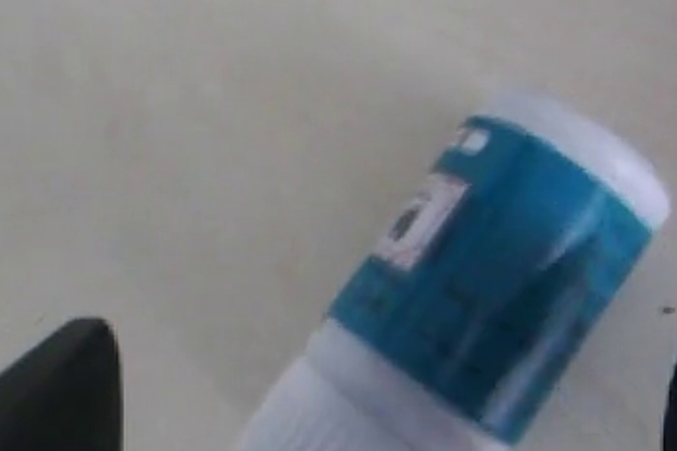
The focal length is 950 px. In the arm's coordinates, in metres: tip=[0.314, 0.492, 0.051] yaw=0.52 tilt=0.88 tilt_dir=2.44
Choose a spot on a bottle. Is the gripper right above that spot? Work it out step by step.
Bottle: at (461, 330)
Going straight down, the gripper lands at: (428, 402)
Gap right in the image ≈ 0.005 m
Gap up in the image ≈ 0.010 m
Image right, in the arm's axes = (cos(yaw), sin(yaw)) = (cos(0.52), sin(0.52)) = (0.868, 0.497)
Image up, in the arm's axes = (-sin(yaw), cos(yaw)) = (-0.497, 0.868)
Move = gap right * image right + gap up * image up = 0.005 * (0.868, 0.497) + 0.010 * (-0.497, 0.868) = (-0.001, 0.011) m
Target = tip + move = (0.314, 0.492) + (-0.001, 0.011) = (0.313, 0.503) m
Distance to move = sqrt((-0.001)^2 + 0.011^2) = 0.011 m
Lined up (within 0.02 m)? 0.011 < 0.02, so yes
